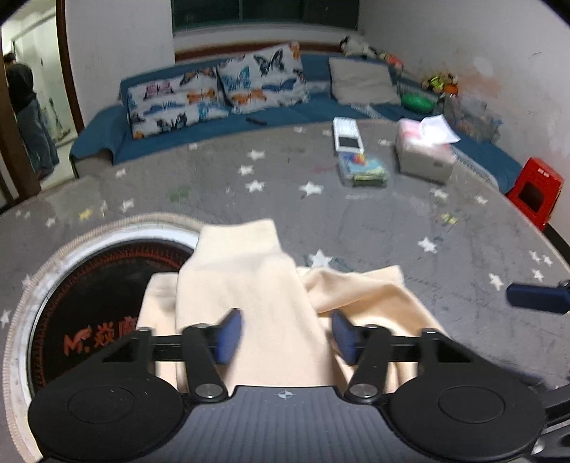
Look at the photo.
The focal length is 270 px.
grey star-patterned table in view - Y
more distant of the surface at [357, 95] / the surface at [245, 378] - the surface at [357, 95]
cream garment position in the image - [246, 285]
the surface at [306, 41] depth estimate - 191.5 centimeters
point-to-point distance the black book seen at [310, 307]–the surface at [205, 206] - can't see any black book
